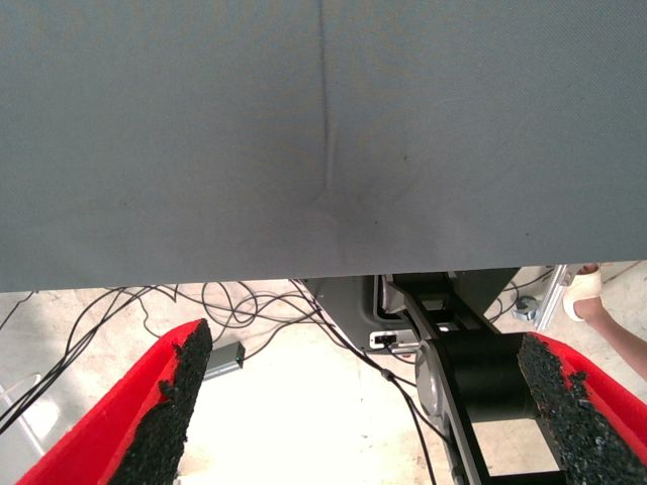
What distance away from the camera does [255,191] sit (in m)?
0.236

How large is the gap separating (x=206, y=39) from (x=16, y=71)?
0.098 metres

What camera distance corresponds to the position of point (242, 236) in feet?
0.821

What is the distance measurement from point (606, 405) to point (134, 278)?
0.853 ft

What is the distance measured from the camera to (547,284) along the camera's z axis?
1.202m

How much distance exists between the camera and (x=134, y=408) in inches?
2.64

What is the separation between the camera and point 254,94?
0.688 ft

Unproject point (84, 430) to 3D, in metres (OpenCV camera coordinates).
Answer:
(-0.038, 0.029, 0.060)

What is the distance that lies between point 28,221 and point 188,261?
0.315ft

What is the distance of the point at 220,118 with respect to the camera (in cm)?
21.5

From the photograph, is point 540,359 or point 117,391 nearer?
point 117,391

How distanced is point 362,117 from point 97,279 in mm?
199

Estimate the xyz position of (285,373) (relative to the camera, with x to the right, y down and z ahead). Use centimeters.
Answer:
(-16.1, 45.4, 140.6)

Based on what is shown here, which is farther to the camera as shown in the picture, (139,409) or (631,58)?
(631,58)

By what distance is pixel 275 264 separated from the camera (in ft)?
0.858

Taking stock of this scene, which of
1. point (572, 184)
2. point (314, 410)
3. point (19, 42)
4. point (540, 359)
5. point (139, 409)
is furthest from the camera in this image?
point (314, 410)

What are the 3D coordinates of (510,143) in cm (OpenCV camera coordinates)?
(10.7, -6.1, 23.3)

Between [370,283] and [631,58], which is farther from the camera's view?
[370,283]

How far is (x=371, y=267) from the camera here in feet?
0.882

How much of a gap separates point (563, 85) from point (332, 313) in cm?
79.3

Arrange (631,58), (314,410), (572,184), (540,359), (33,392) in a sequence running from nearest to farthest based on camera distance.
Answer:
(540,359)
(631,58)
(572,184)
(33,392)
(314,410)

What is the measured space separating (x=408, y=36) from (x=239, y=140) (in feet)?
0.348

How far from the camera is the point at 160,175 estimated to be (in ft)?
0.746
